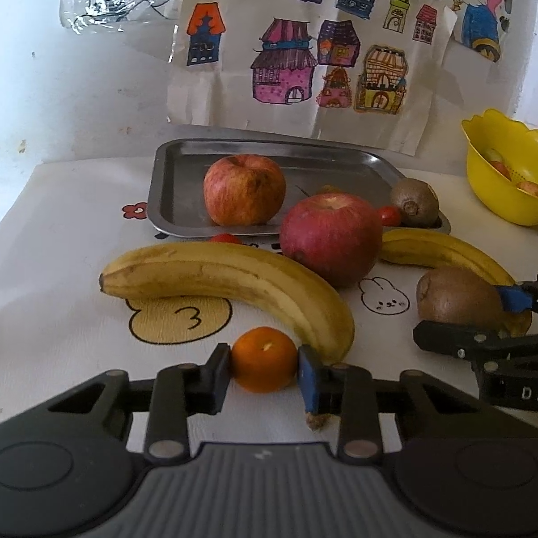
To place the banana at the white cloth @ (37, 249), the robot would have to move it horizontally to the left in the image.
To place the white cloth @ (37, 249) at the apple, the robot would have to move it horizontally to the right in the image.
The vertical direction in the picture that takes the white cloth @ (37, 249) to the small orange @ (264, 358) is down.
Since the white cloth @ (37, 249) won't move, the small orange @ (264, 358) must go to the left in the image to meet it.
